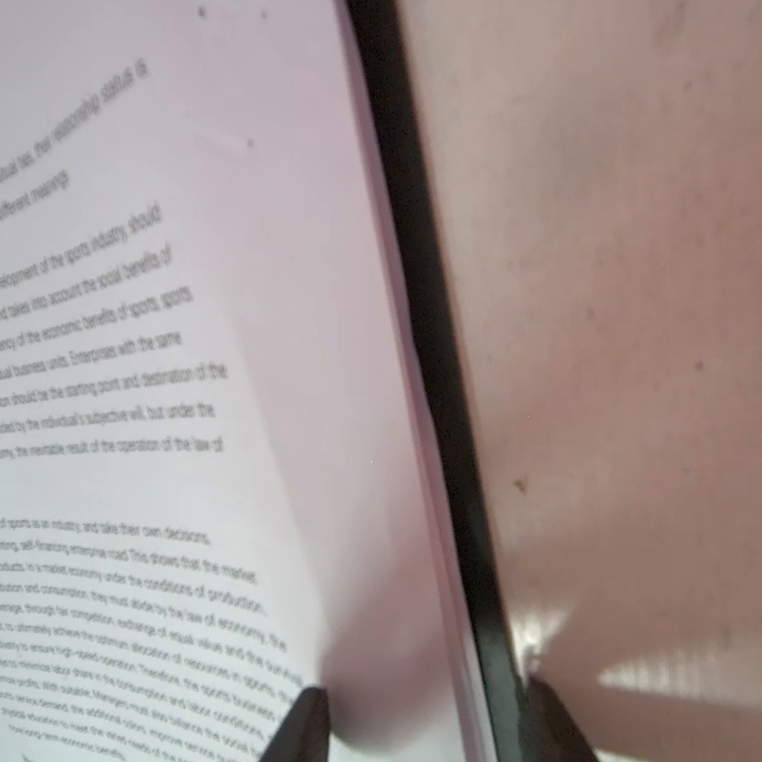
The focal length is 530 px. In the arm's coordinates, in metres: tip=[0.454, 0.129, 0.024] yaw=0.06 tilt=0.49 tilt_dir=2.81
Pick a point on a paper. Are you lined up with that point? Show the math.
Paper: pixel (79, 215)
Spot straight below the gripper: (419, 701)
Gap right in the image ≈ -0.063 m
Gap up in the image ≈ 0.081 m
Image right, in the arm's axes = (cos(yaw), sin(yaw)) = (cos(0.06), sin(0.06)) = (0.998, 0.060)
Image up, in the arm's axes = (-sin(yaw), cos(yaw)) = (-0.060, 0.998)
Move = gap right × image right + gap up × image up = -0.063 × (0.998, 0.060) + 0.081 × (-0.060, 0.998) = (-0.068, 0.077) m
New position = tip + move = (0.454, 0.129) + (-0.068, 0.077) = (0.386, 0.206) m
Length of the move = √((-0.068)² + 0.077²) = 0.103 m
Lined up (within 0.02 m)? 0.103 ≥ 0.02, so no
